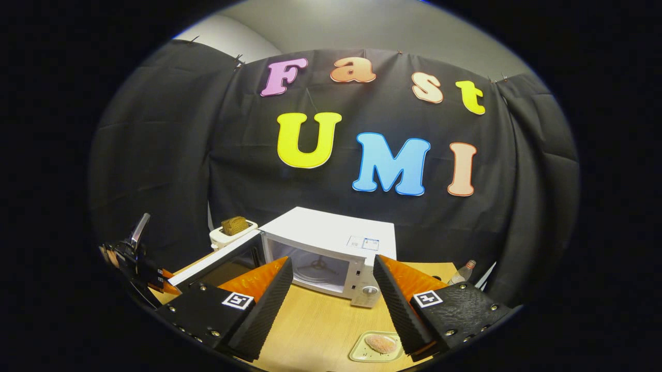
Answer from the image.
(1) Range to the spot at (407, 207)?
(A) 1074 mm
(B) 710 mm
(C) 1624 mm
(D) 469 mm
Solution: B
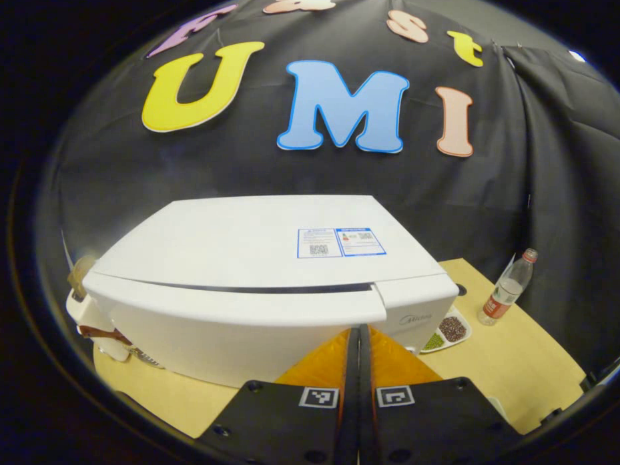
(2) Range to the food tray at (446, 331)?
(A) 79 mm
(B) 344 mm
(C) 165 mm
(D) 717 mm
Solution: B
